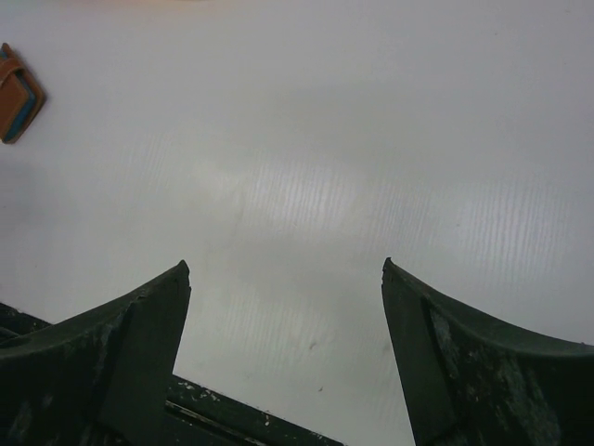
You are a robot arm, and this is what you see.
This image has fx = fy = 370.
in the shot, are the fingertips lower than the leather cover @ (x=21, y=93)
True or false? True.
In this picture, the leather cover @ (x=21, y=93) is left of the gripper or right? Left.
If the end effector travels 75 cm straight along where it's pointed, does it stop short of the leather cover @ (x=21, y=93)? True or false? False.
